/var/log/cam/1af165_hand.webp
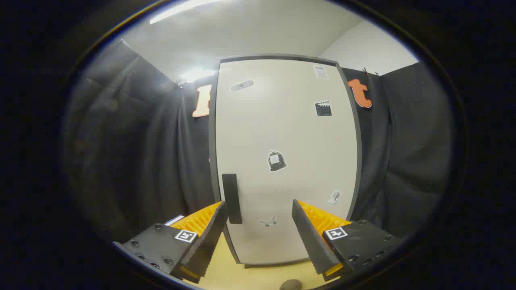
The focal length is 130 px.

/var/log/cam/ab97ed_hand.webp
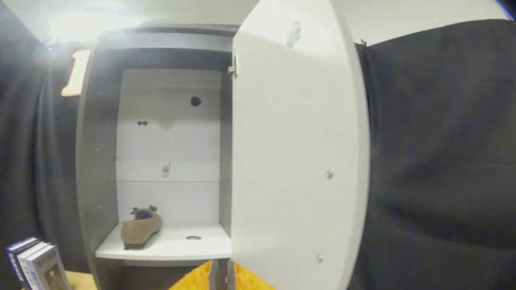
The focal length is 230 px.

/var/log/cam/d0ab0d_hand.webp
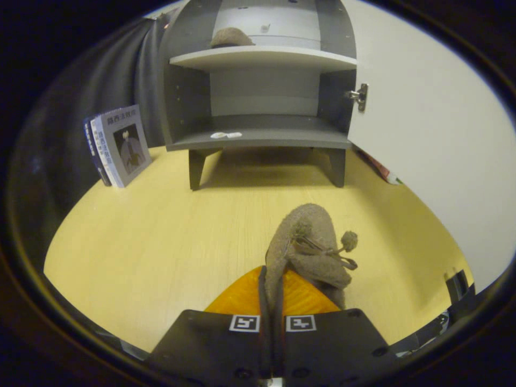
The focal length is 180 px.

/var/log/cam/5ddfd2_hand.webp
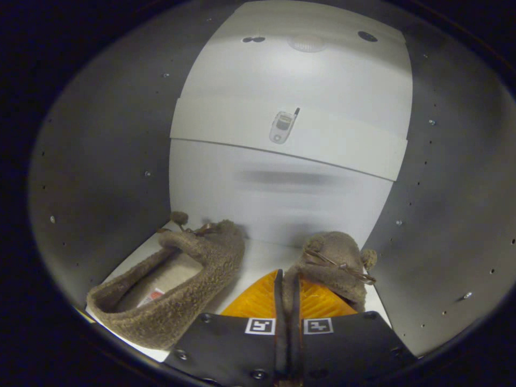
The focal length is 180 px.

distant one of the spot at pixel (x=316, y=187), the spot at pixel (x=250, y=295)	the spot at pixel (x=316, y=187)
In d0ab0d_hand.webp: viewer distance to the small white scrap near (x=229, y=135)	30.3 cm
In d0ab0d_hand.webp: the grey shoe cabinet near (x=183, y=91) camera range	28.1 cm
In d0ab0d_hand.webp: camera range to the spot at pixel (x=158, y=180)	41.8 cm
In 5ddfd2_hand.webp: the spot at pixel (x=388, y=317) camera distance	11.9 cm
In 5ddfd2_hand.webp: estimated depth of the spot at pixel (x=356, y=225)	24.0 cm
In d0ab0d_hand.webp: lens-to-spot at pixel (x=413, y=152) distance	14.2 cm
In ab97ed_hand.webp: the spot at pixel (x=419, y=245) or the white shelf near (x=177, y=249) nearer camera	the white shelf near (x=177, y=249)
